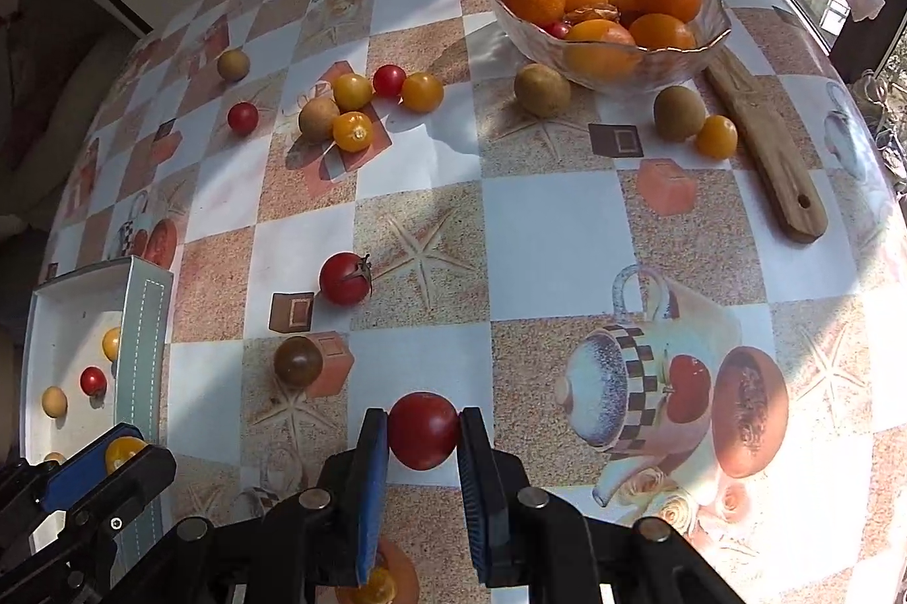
The arm must reach the brown round fruit located at x=542, y=91, starting from the red tomato located at x=348, y=272; which direction across the image is that, left or right?

right

Which has less clearance from the photo's bottom edge, the red tomato located at x=348, y=272 or the yellow tomato located at x=421, y=91?

the red tomato

After mirroring the image left-to-right, which would appear higher, the red tomato located at x=348, y=272 or the brown round fruit located at x=542, y=91?

the brown round fruit

Asked to hand over the right-hand one of the two as seen in the picture, which would you give, the red tomato located at x=348, y=272 or the brown round fruit located at x=542, y=91?

the brown round fruit

